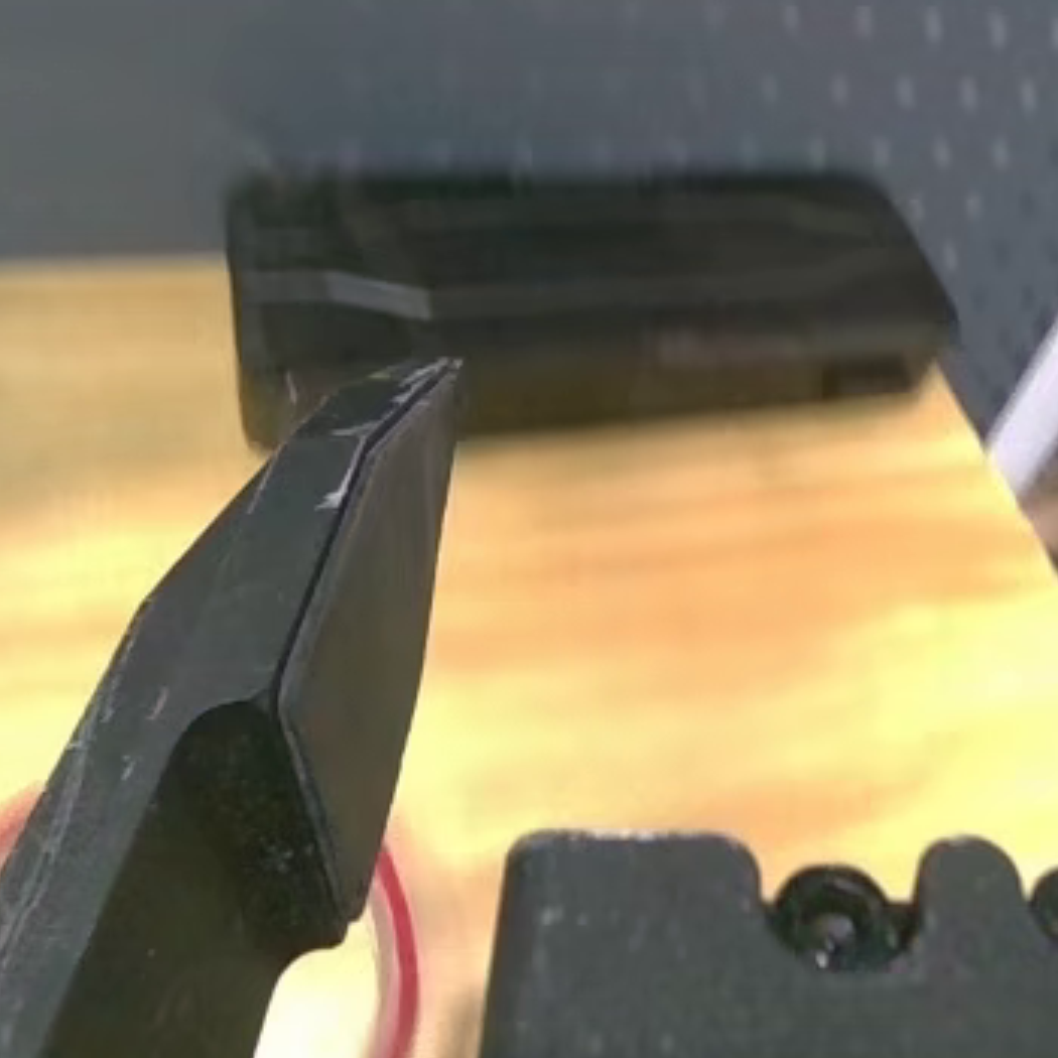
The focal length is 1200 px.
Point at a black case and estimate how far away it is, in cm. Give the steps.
Location: (575, 297)
Opposite edges: (233, 312), (939, 281)
Size in the image = √((939 − 233)² + (312 − 281)²) = 707 px
Actual size ≈ 19.9 cm
Distance from the camera = focal length × actual size ÷ size in the image = 1200 × 19.9 ÷ 707 = 33.8 cm
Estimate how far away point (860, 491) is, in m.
0.336
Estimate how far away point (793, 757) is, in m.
0.272
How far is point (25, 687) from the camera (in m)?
0.244
